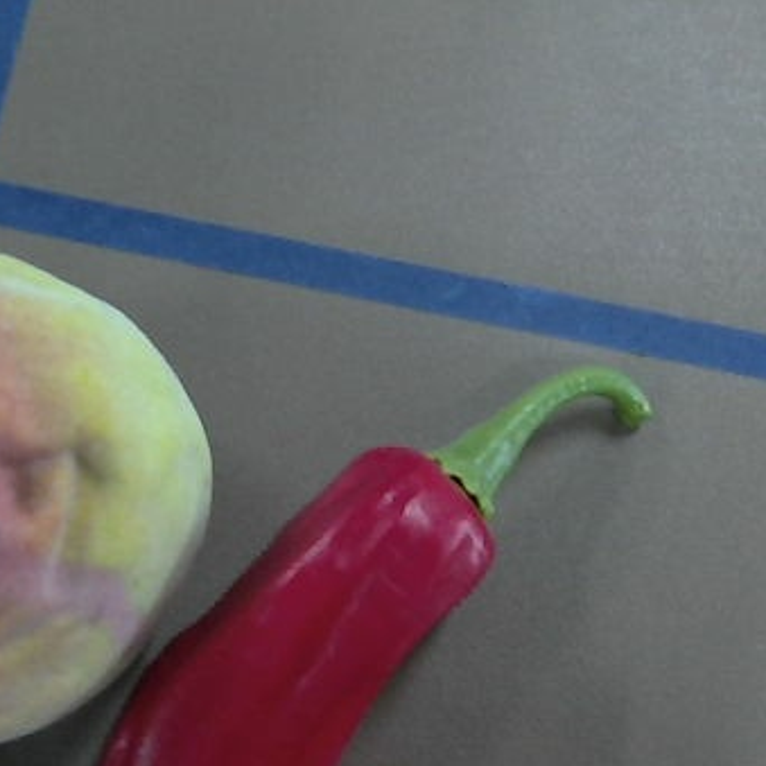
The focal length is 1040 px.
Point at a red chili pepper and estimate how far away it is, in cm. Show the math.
Pixel: (233, 733)
Edge pixels: (190, 627), (344, 745)
Size in pixels = √((344 − 190)² + (745 − 627)²) = 194 px
Real size ≈ 3.4 cm
Distance from the camera = focal length × real size / size in pixels = 1040 × 3.4 / 194 = 18.2 cm
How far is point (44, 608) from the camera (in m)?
0.154
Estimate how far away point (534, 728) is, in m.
0.210
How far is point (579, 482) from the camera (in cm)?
21.7
